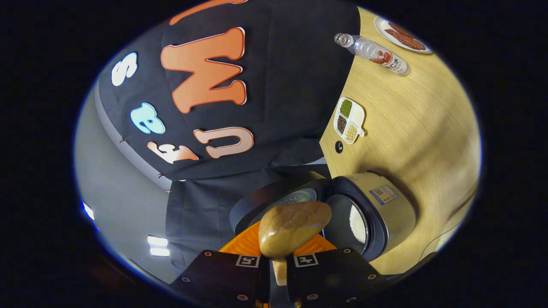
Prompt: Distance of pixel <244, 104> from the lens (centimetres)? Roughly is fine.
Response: 51 cm

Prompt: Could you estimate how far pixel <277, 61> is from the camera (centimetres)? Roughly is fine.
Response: 36 cm

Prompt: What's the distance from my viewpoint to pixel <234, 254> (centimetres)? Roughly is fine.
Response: 7 cm

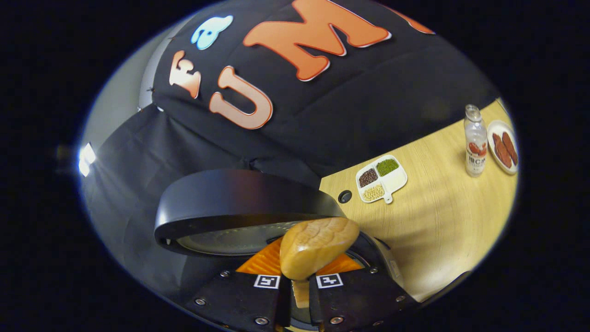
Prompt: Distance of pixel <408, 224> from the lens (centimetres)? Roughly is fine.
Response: 25 cm

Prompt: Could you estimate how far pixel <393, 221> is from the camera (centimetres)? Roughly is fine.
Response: 29 cm

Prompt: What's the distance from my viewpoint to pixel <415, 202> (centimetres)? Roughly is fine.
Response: 28 cm

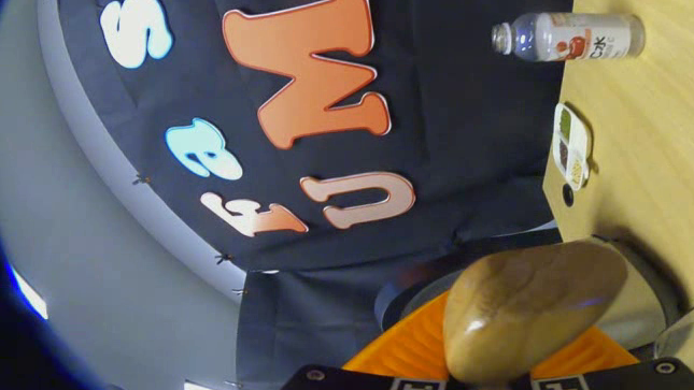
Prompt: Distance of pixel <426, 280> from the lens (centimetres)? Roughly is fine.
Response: 42 cm

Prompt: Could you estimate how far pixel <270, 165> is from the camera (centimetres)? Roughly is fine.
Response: 90 cm

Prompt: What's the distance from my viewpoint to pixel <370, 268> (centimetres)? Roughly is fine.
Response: 129 cm

